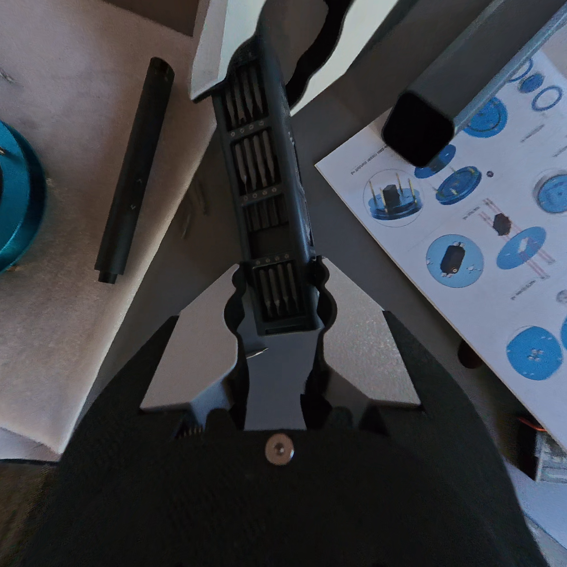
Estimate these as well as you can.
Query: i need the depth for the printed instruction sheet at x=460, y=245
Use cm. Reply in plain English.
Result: Around 17.7 cm.
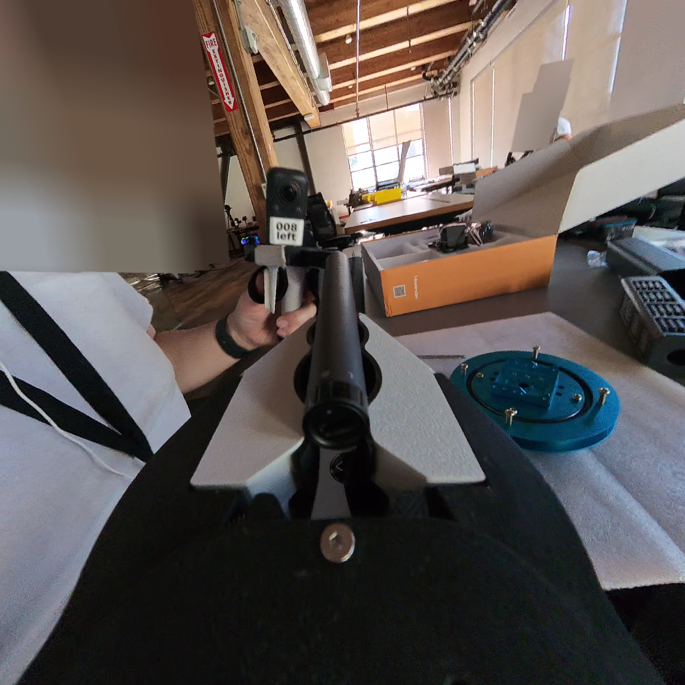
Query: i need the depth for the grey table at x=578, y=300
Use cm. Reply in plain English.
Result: Around 42.9 cm.
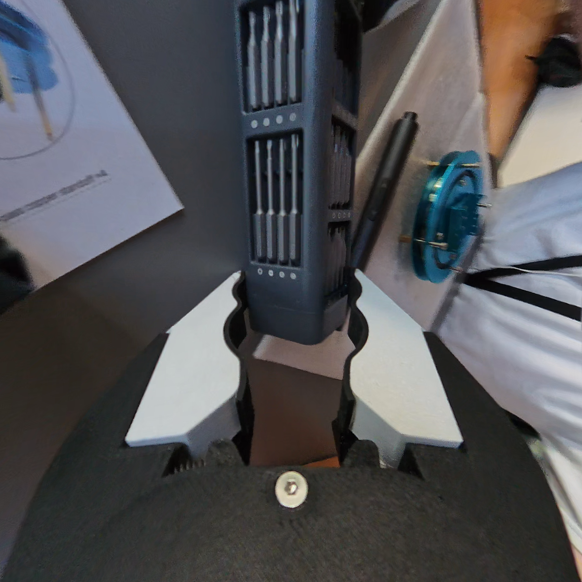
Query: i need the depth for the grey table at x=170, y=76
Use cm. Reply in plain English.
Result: Around 10.8 cm.
